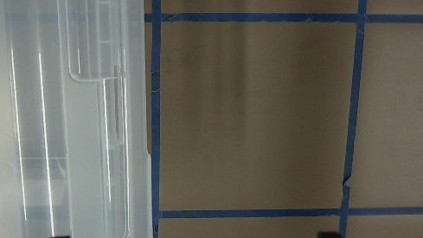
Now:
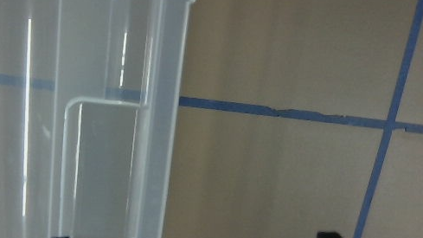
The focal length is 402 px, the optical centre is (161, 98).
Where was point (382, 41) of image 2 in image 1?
out of view
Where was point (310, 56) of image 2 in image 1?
out of view
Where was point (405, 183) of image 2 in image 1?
out of view
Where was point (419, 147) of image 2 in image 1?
out of view
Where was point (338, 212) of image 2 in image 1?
out of view
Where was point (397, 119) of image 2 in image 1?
out of view
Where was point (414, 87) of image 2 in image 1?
out of view
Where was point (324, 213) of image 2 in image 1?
out of view
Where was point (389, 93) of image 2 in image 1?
out of view
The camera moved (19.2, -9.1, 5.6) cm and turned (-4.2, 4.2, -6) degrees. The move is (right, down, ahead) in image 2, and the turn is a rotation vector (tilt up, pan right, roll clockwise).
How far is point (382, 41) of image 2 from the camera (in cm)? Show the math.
Match in image 1: out of view, so can't triangulate
Depth: about 42.1 cm
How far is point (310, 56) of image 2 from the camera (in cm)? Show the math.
Match in image 1: out of view, so can't triangulate
Depth: about 41.8 cm
